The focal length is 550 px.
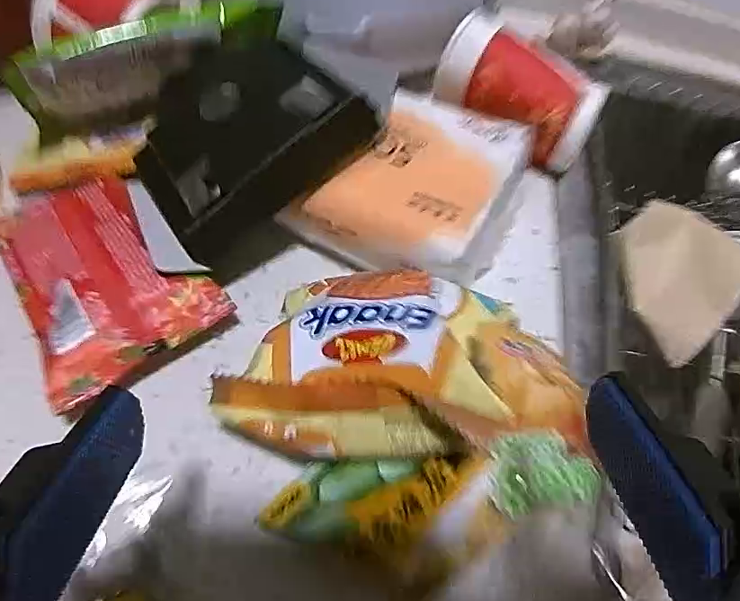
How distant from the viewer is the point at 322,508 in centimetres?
15.8

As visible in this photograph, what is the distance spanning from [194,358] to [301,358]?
0.061m

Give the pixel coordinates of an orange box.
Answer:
[423,185]

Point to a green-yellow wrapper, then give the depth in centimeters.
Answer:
(432, 490), 15.6 centimeters

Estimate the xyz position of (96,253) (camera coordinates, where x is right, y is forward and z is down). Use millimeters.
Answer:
(-115, 212, -17)

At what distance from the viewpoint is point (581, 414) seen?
0.173 m

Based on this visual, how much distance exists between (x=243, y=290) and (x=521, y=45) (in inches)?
7.14

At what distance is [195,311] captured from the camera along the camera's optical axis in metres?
0.206

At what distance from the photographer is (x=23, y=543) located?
6.4 cm

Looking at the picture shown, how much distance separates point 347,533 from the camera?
15.0 centimetres

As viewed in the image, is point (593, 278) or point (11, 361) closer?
point (11, 361)

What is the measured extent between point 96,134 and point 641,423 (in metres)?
0.294

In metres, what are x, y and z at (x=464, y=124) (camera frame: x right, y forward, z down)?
(0.044, 0.241, -0.080)

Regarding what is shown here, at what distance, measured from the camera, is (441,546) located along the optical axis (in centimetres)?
14.8

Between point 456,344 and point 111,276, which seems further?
point 111,276

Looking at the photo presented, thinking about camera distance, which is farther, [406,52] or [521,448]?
[406,52]

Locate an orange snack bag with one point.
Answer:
(378, 356)

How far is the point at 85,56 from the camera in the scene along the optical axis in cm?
21.6

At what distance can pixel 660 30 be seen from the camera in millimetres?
404

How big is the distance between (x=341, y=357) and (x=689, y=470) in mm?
110
